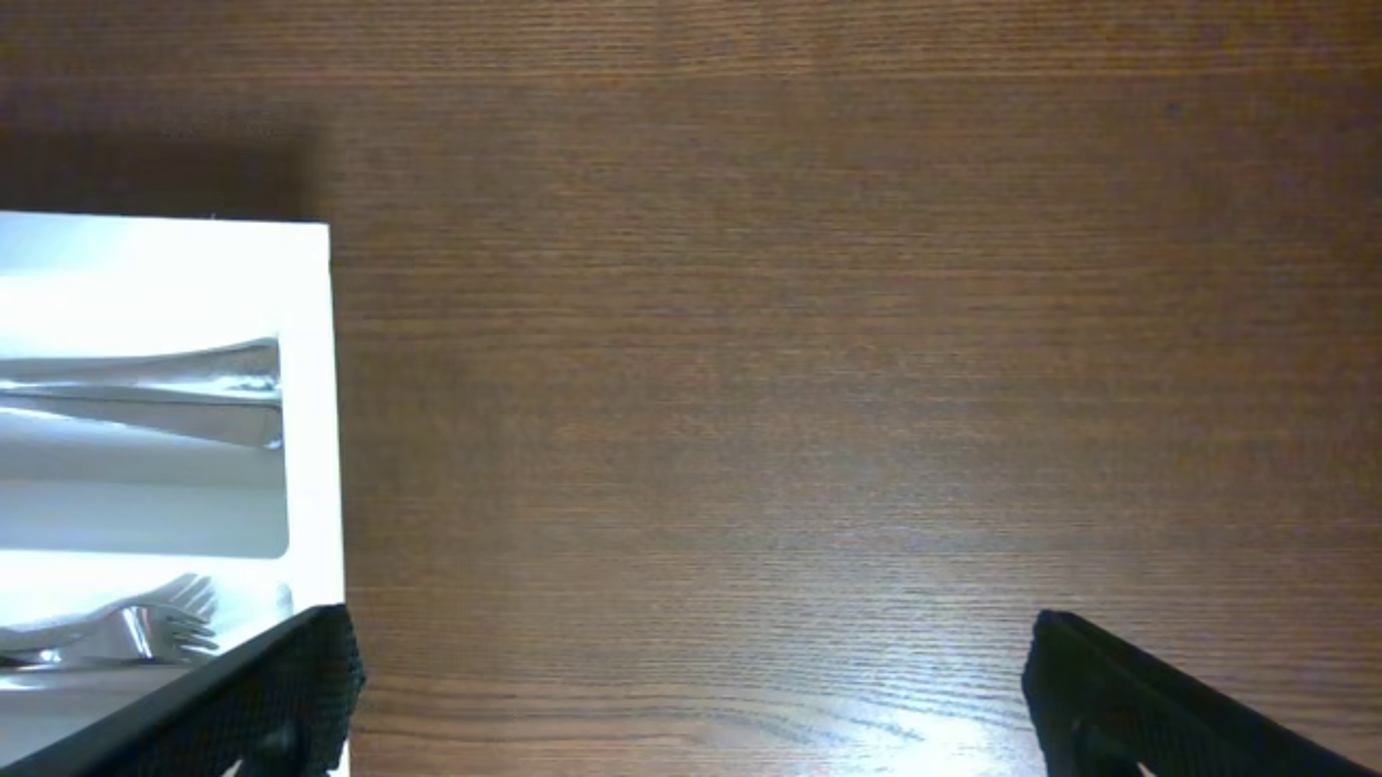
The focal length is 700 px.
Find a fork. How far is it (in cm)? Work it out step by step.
Position in the image: (141, 633)
Edges: (107, 614), (109, 666)
Size in the image = sqrt((109 - 107)^2 + (666 - 614)^2) = 52 px
Physical size: about 2.3 cm
Distance from the camera = focal length * physical size / size in the image = 700 * 2.3 / 52 = 31.0 cm
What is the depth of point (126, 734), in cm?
6.1
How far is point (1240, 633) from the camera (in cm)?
29.7
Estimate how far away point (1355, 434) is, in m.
0.288
